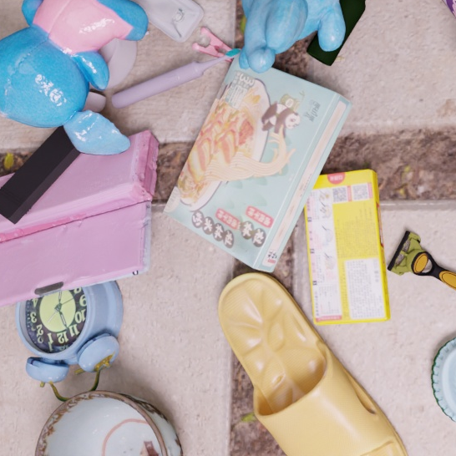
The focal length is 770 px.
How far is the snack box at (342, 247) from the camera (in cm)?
77.6
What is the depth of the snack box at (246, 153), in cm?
80.5
